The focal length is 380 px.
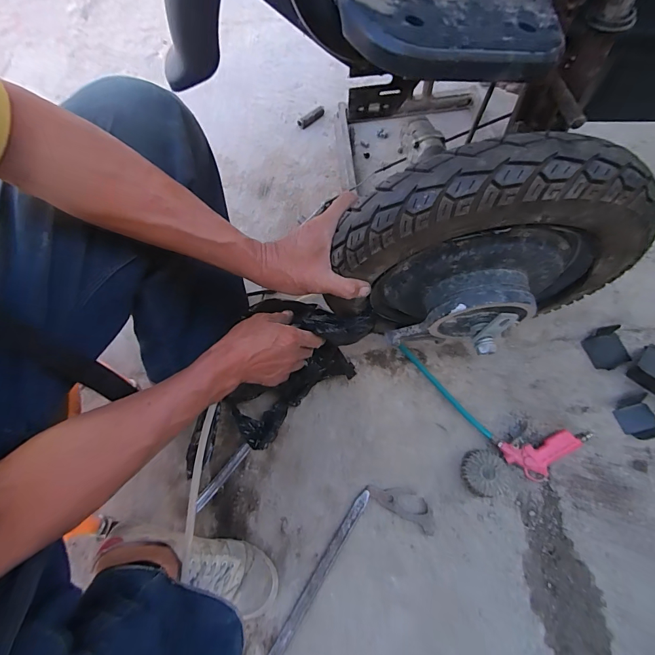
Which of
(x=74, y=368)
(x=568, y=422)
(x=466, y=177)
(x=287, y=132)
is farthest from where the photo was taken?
(x=287, y=132)

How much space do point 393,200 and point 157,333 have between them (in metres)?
0.392

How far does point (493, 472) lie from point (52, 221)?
0.694 metres

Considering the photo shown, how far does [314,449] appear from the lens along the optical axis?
0.682 meters

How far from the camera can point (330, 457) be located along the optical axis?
0.672 meters

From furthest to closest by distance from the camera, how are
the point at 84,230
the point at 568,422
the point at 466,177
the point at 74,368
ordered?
the point at 568,422
the point at 74,368
the point at 84,230
the point at 466,177

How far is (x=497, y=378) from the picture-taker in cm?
69.8

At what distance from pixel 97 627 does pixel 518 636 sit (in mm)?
586

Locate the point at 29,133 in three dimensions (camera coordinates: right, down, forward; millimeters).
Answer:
(-248, -161, 312)

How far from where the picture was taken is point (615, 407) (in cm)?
66.9

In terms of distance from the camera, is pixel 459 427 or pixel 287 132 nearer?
pixel 459 427

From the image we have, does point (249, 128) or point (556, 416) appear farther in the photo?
point (249, 128)

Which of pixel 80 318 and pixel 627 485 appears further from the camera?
pixel 627 485

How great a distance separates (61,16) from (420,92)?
1.417 m

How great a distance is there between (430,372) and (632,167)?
1.498ft

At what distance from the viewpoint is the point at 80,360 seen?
0.447 m

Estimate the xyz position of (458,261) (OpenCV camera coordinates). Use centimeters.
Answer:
(14.4, -7.3, 41.5)

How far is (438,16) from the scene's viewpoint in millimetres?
302

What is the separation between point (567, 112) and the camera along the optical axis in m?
0.366

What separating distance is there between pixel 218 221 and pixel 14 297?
22.3 centimetres

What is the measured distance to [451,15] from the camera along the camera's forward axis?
0.305 metres

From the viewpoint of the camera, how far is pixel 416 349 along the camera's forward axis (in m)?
0.740

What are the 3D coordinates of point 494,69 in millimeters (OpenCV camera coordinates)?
(134, -207, 301)
